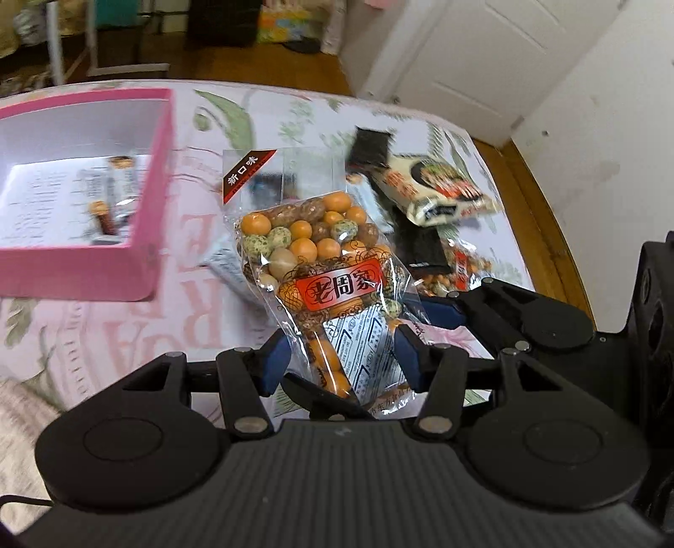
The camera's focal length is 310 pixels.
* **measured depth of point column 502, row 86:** 1267 mm
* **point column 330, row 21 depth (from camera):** 1332 mm
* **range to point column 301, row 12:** 1297 mm
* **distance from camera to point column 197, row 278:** 299 mm
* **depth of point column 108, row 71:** 842 mm
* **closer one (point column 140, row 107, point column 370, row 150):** point column 140, row 107
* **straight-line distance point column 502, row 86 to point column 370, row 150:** 1354 mm
